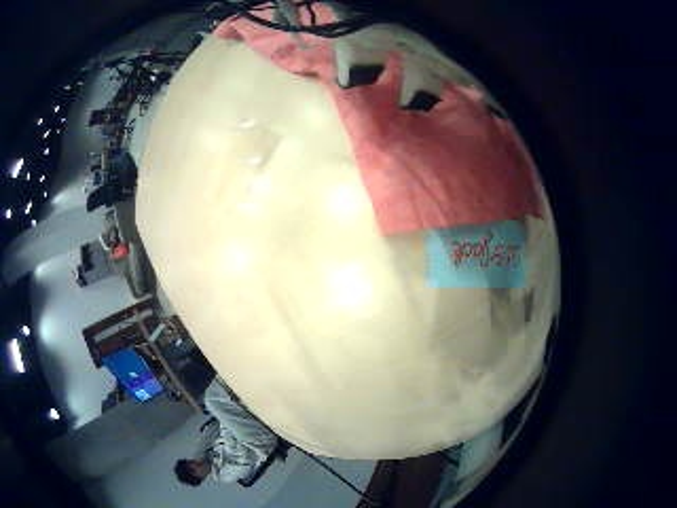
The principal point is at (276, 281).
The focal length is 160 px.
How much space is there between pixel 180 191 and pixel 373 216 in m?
0.21

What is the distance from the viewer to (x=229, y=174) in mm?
116

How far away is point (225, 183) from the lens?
0.12 m

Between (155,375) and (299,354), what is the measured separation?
6.417 feet

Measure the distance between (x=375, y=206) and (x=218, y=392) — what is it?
39.68 inches

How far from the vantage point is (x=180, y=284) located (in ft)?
0.81

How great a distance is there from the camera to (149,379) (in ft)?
3.85

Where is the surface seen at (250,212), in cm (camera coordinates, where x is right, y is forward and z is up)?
(-2.1, 11.8, 5.5)

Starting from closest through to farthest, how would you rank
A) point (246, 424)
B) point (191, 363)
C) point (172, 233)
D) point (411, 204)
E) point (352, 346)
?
point (411, 204) < point (352, 346) < point (172, 233) < point (246, 424) < point (191, 363)

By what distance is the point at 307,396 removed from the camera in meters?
0.16

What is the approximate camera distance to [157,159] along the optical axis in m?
0.18

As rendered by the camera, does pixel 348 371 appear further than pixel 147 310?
No

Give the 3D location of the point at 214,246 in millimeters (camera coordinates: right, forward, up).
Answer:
(-65, 158, 37)

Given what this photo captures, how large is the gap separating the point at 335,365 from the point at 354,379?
0.91 inches

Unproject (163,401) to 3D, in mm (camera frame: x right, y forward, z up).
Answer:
(-1443, 1421, -1532)

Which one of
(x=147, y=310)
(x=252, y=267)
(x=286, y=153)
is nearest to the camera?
(x=286, y=153)

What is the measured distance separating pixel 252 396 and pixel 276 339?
0.19 metres

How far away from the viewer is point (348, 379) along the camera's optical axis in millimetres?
120

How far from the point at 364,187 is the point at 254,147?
86 millimetres

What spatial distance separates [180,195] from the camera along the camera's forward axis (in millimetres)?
168

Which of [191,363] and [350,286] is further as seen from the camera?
[191,363]

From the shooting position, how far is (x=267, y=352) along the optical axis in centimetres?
16.9

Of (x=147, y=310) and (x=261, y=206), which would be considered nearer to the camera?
(x=261, y=206)
